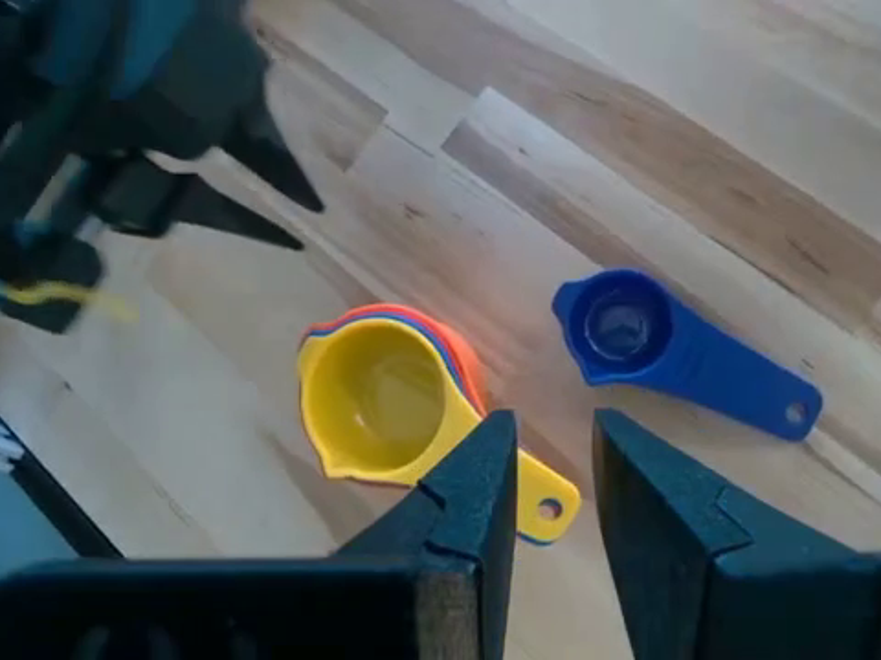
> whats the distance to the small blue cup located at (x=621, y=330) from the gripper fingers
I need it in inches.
The gap is 7.8in.
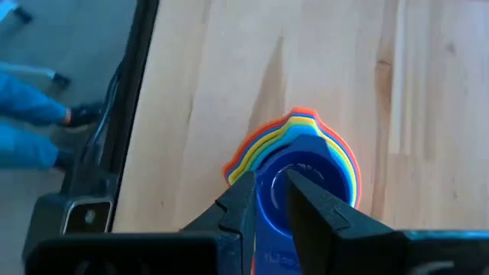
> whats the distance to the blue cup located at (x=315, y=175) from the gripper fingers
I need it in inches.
The gap is 2.1in.
